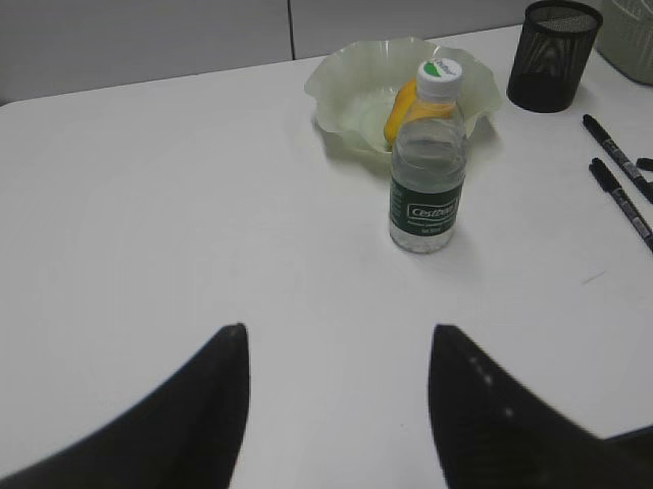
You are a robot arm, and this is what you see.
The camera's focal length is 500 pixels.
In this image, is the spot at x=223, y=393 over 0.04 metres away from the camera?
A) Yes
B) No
A
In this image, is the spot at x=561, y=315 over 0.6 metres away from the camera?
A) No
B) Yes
A
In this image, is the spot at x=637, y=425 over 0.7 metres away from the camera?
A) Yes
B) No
B
